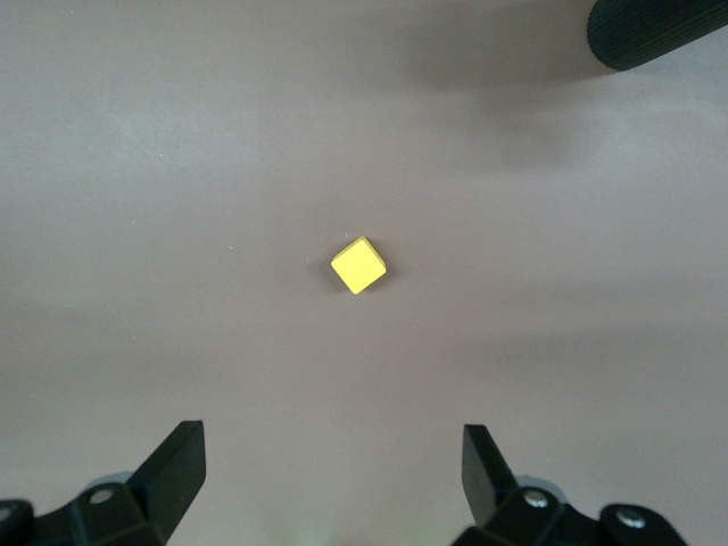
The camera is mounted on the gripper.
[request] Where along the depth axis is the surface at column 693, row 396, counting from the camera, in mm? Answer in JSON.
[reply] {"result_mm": 608}
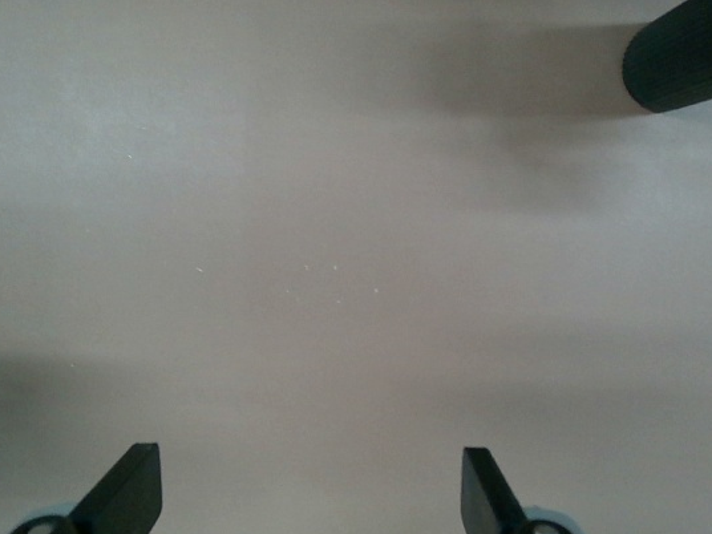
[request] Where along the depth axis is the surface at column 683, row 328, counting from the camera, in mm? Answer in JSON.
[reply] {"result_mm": 592}
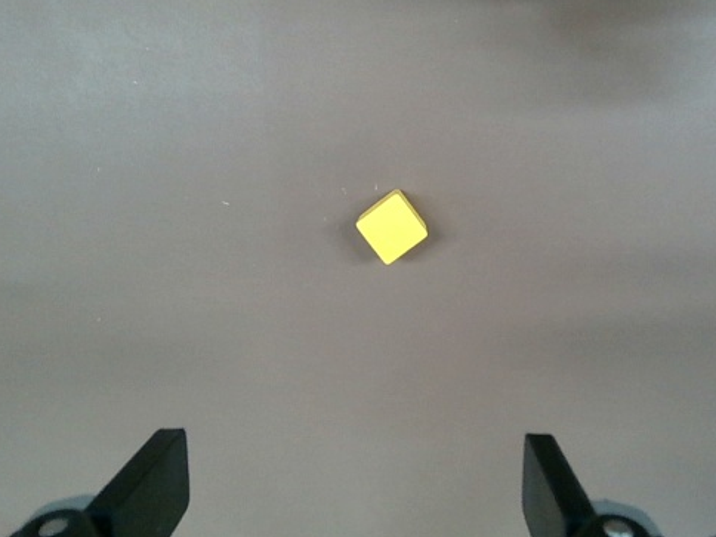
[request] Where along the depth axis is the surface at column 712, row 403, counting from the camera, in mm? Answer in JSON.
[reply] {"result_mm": 594}
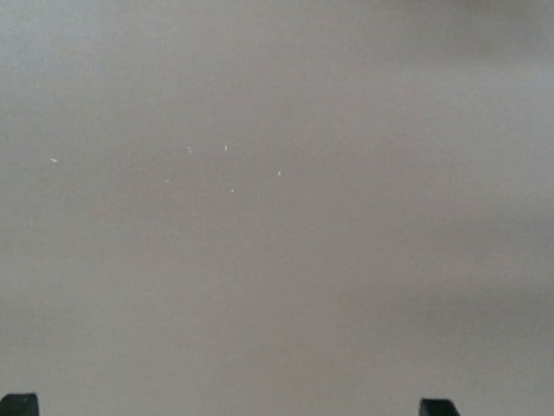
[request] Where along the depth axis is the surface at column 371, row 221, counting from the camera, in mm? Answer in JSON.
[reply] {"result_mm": 585}
